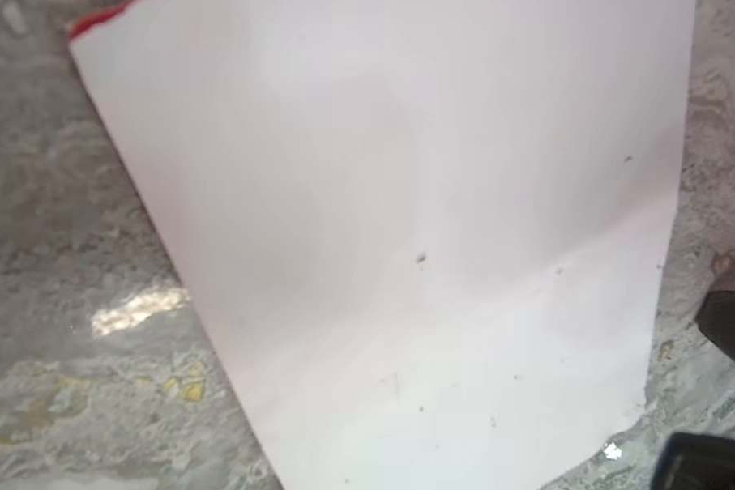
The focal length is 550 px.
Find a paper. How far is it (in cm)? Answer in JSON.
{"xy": [391, 107], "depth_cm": 10.8}
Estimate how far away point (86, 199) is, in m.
0.092
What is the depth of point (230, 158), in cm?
9.9
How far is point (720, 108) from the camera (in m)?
0.150
